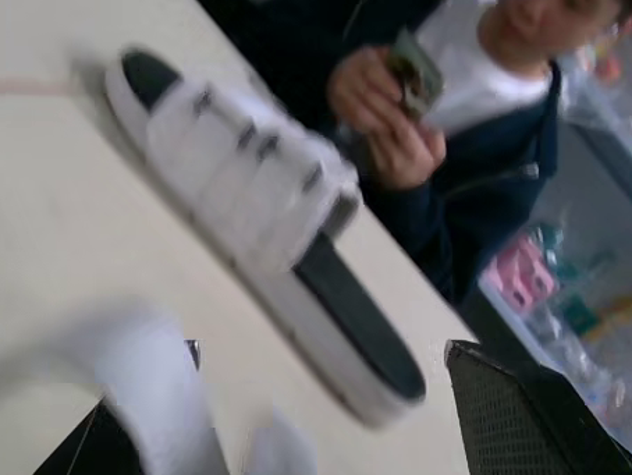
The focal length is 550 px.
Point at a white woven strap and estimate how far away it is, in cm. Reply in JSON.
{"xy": [262, 180], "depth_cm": 28.7}
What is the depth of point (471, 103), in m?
0.825
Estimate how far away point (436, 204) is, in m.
0.800
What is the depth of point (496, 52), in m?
0.792
